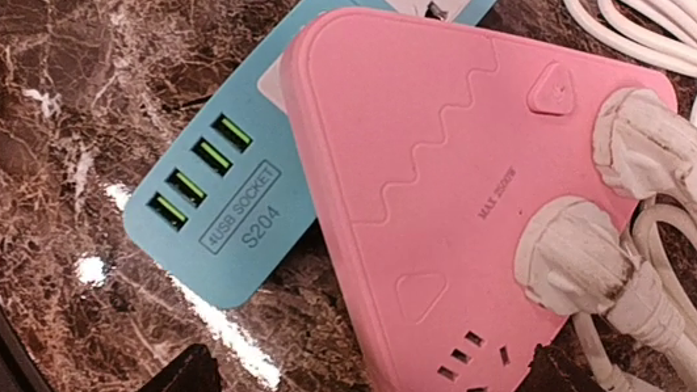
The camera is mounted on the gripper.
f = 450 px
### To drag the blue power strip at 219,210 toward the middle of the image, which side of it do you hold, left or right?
right

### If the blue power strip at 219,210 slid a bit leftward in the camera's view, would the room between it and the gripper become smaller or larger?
larger

